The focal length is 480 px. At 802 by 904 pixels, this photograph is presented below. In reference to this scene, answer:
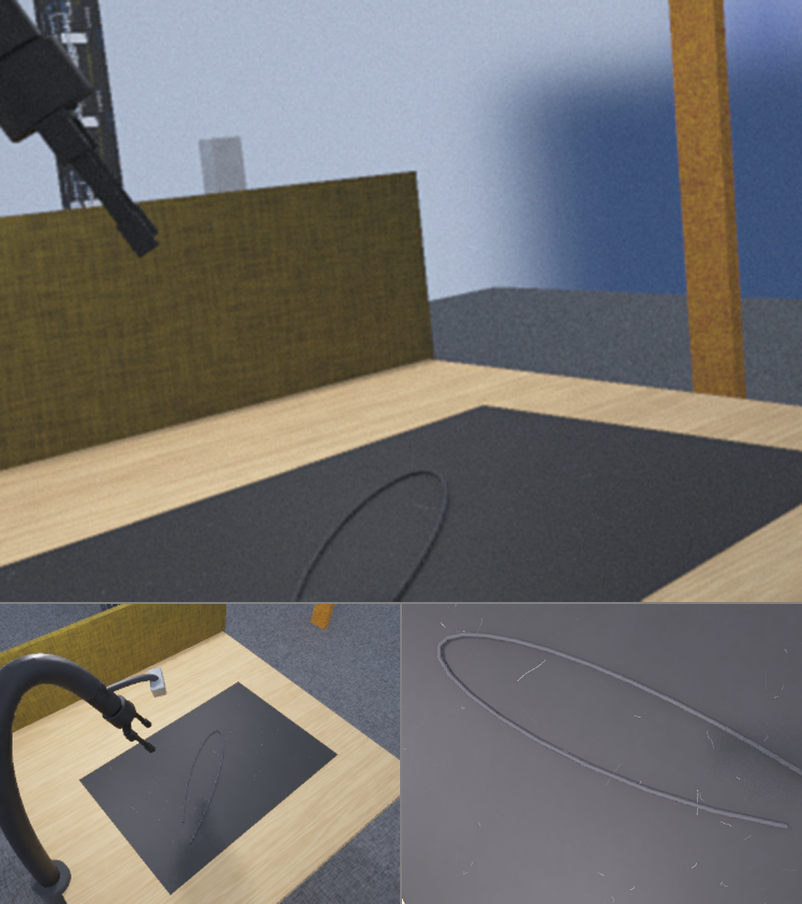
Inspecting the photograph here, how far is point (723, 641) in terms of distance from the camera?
406mm

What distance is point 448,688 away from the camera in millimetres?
428

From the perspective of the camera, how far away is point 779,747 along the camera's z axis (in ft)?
1.258

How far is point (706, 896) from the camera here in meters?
0.369

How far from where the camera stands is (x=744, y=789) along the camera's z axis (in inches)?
14.99

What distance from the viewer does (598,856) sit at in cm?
38.5

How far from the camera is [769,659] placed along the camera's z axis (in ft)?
1.307

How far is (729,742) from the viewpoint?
1.277 feet
